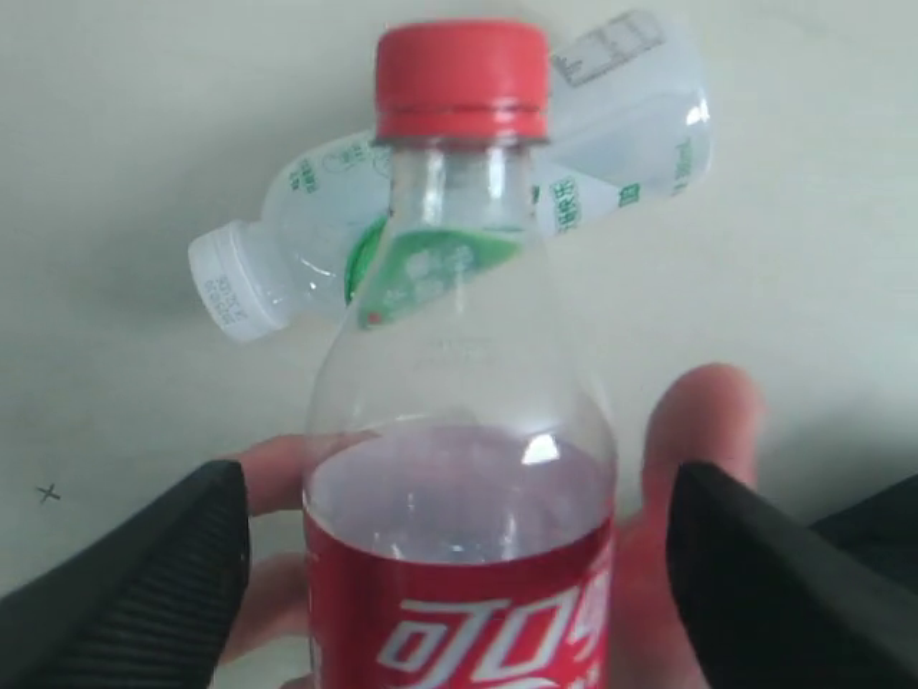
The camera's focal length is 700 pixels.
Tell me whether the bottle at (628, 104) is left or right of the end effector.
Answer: The bottle at (628, 104) is positioned to the gripper's right.
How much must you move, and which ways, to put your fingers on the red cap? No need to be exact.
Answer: To bring the fingertips to the red cap, the gripper must move 1 millimeter to the left, 70 millimeters up and 9 millimeters forward.
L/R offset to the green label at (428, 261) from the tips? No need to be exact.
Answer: To line the gripper up with the green label at (428, 261), it needs to move 6 millimeters to the left.
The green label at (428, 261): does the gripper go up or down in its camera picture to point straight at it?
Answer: Per the wrist feed, pointing the jaws at the green label at (428, 261) needs a move up.
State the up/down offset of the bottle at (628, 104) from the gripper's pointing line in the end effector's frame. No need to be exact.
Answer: The up/down move of the end effector in its own frame that lines it up with the bottle at (628, 104) is 58 millimeters up.
